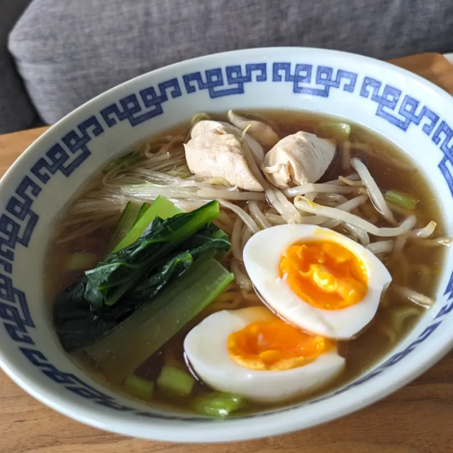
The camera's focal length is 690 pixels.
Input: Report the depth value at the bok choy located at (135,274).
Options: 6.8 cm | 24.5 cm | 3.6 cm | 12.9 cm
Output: 24.5 cm
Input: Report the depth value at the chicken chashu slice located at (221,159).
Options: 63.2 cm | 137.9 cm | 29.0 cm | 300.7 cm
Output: 29.0 cm
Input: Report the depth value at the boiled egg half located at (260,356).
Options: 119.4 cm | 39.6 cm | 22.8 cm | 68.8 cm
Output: 22.8 cm
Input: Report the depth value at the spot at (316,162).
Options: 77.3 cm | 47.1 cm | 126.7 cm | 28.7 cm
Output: 28.7 cm
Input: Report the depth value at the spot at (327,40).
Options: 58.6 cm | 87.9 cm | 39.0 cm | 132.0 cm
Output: 39.0 cm
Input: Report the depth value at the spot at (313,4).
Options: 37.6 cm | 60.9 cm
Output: 37.6 cm
